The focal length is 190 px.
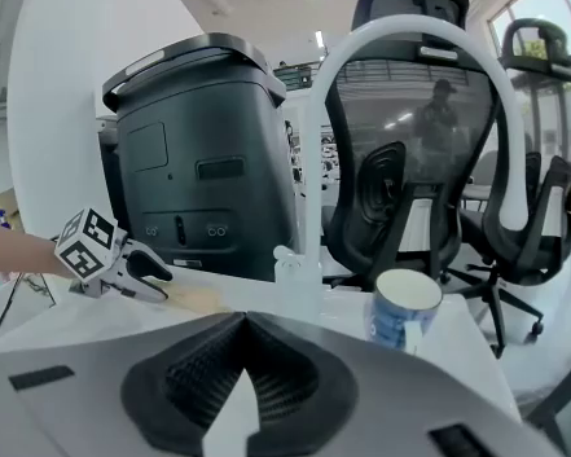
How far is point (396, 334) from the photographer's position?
196 millimetres

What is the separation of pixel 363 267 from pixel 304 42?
7.09m

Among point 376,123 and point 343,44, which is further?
point 376,123

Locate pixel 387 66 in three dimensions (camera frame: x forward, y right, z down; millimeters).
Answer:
(342, 245, -347)

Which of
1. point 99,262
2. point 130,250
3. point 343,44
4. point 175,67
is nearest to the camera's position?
point 343,44

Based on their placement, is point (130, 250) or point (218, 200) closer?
point (130, 250)

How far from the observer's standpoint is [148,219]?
1.665ft

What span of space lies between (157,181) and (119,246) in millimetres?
294

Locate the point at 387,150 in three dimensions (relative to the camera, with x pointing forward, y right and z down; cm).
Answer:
(47.7, 27.3, -19.6)

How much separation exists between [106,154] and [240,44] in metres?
0.78

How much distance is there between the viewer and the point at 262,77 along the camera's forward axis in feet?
1.41

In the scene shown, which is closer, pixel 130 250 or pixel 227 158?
pixel 130 250

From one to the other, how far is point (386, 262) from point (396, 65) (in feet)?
1.69

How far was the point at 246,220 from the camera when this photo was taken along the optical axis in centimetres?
49.3

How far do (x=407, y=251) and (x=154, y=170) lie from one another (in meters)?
0.78

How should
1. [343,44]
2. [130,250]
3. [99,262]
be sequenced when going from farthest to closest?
[130,250], [99,262], [343,44]

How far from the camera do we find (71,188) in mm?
321

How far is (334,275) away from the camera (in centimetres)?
91.9

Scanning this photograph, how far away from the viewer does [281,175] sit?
20.78 inches

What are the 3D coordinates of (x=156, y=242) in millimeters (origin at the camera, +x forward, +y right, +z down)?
(530, -405, 51)

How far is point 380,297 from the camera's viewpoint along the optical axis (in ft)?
0.68

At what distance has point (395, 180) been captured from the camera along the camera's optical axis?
20.63 inches

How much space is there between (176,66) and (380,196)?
67.0 cm
